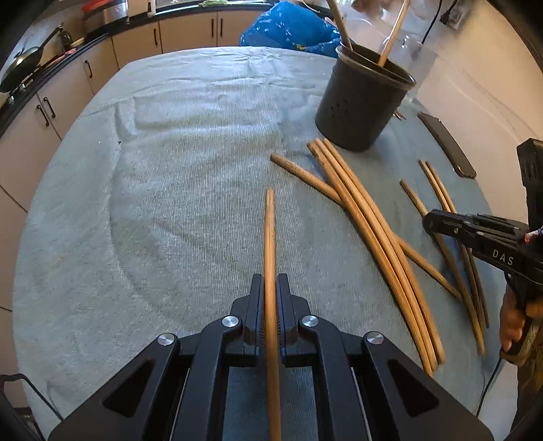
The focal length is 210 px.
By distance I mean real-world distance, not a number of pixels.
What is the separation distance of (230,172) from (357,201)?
0.347 ft

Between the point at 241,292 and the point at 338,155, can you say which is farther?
the point at 338,155

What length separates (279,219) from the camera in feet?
0.499

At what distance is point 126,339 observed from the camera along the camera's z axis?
0.097 m

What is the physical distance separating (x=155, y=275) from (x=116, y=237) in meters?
0.047

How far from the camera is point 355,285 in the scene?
137mm

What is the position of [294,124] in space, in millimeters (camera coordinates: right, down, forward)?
(25, -110, 207)

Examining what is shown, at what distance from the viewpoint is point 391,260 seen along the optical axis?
14.0cm

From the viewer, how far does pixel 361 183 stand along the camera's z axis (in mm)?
166

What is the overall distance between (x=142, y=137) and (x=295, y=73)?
0.866 feet

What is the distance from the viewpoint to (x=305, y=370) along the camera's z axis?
10.8cm

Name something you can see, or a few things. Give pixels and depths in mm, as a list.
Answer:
- wooden chopstick (269, 237): 142 mm
- dark utensil holder (362, 102): 150 mm

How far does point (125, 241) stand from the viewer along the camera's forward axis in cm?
12.7

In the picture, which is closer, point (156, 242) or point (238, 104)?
point (156, 242)

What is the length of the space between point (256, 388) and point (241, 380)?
0.010 meters

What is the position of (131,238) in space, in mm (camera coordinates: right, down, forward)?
(-102, 9, 129)

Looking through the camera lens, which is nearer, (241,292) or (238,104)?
(241,292)

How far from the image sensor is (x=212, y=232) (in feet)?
0.462
